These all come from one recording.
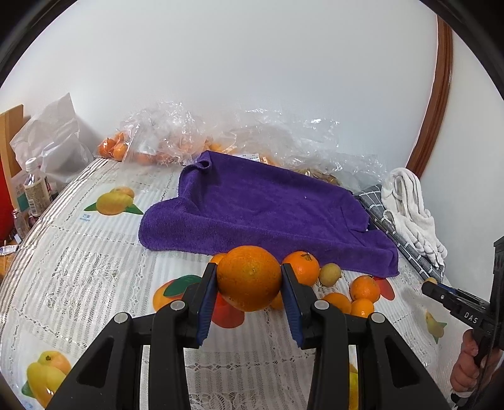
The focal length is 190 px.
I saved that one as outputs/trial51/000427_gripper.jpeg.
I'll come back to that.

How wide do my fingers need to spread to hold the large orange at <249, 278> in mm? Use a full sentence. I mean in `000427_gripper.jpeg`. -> The span of the large orange at <249, 278> from edge to edge is 36 mm.
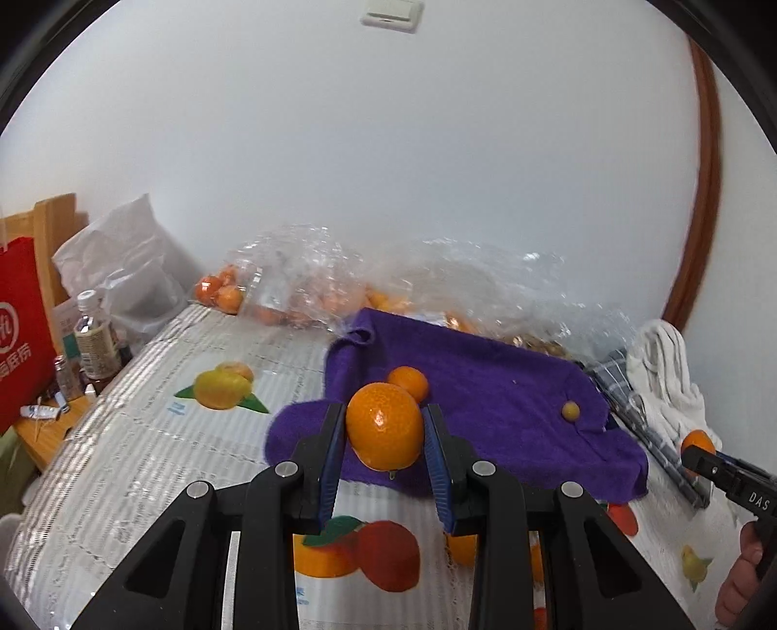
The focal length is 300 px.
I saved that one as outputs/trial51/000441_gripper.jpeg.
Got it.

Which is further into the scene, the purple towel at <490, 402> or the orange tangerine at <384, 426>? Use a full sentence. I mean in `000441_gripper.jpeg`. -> Between the orange tangerine at <384, 426> and the purple towel at <490, 402>, the one that lies farther from the camera is the purple towel.
